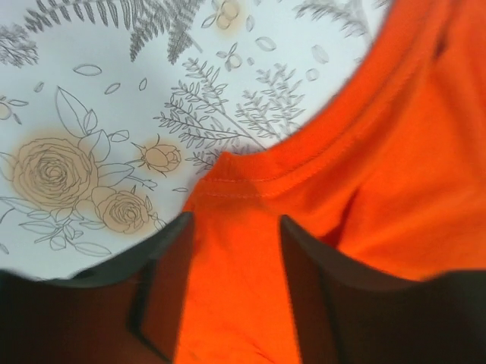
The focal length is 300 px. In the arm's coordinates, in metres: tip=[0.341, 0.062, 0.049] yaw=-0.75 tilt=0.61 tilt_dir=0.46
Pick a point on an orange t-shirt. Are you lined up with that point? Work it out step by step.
Orange t-shirt: pixel (382, 177)
Where the gripper would land if lowered vertically: (225, 205)
Offset right in the picture ≈ 0.104 m
Offset up in the picture ≈ 0.009 m
Picture right, in the arm's axes = (cos(yaw), sin(yaw)) = (cos(-0.75), sin(-0.75)) = (0.732, -0.682)
Picture up, in the arm's axes = (-sin(yaw), cos(yaw)) = (0.682, 0.732)
Move = offset right × picture right + offset up × picture up = 0.104 × (0.732, -0.682) + 0.009 × (0.682, 0.732) = (0.082, -0.064) m
Target = tip + move = (0.341, 0.062) + (0.082, -0.064) = (0.423, -0.002) m
Length of the move = √(0.082² + (-0.064)²) = 0.104 m
Lined up (within 0.02 m)? 0.104 ≥ 0.02, so no
